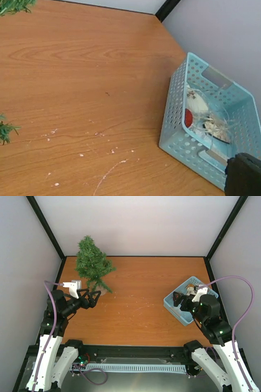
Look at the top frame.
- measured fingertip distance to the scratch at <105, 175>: 14.9 inches
